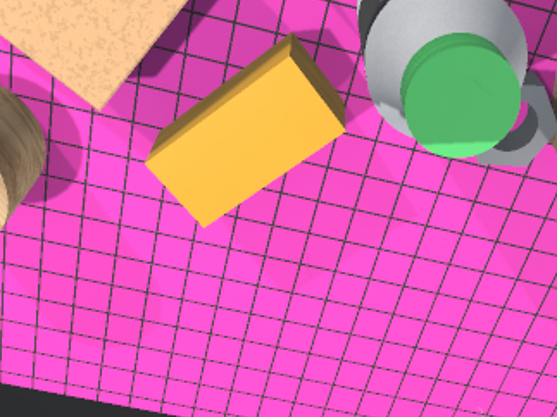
**Question:** What's the depth to the block located at <247, 131>? A rough figure will do.
**Answer:** Approx. 11 inches

**Question:** which one closer to camera, the point at <397, 317> or the bottle located at <440, 49>?
**Answer:** The bottle located at <440, 49>

**Question:** Which object lies further away from the lens, the point at <6, 304> or the nut located at <528, 131>?
**Answer:** The point at <6, 304>

**Question:** Can you measure the bottle located at <440, 49> to the nut located at <528, 131>? A rough figure will do.
**Answer:** Approx. 5 inches

**Question:** The point at <507, 266> is how far from the camera? A rough figure will do.
**Answer:** Approx. 13 inches

**Question:** In the actual world, the point at <278, 85> is how far from the point at <6, 304>? A rough figure will do.
**Answer:** Approx. 7 inches

**Question:** When you look at this picture and think about how far things are from the camera, which would you say is nearer, the point at <344, 374> or the point at <278, 85>?
**Answer:** The point at <278, 85>

